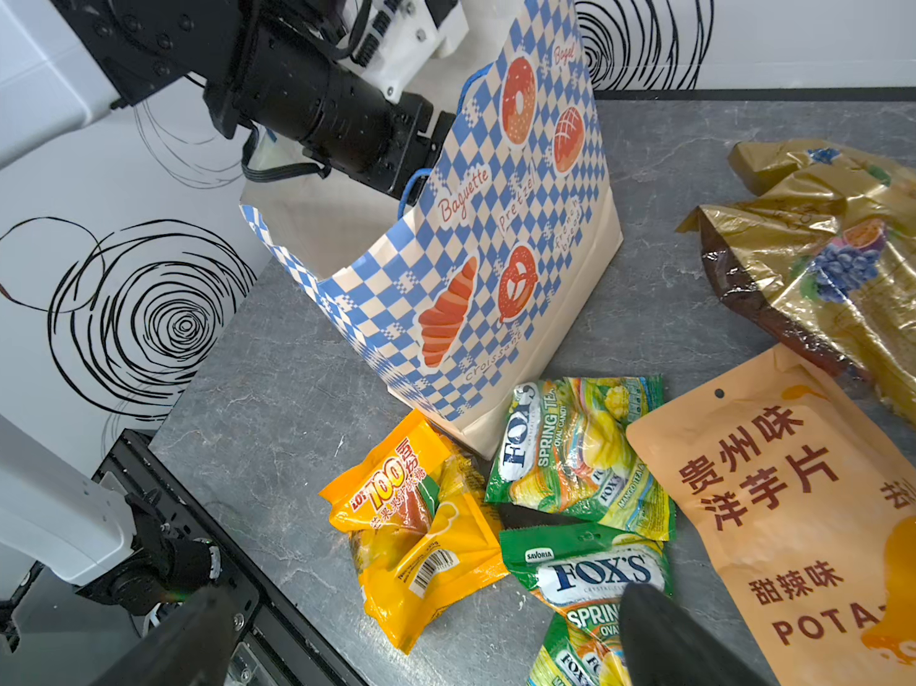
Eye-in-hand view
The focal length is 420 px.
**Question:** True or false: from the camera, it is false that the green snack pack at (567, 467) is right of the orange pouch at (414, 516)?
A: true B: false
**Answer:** B

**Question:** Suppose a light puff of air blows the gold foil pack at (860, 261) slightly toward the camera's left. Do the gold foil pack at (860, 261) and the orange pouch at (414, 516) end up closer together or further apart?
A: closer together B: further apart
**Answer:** A

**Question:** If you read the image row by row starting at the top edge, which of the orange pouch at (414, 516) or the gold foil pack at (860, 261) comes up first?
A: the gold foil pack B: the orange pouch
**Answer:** A

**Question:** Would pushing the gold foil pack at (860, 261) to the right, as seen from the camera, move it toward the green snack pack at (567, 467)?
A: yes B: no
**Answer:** B

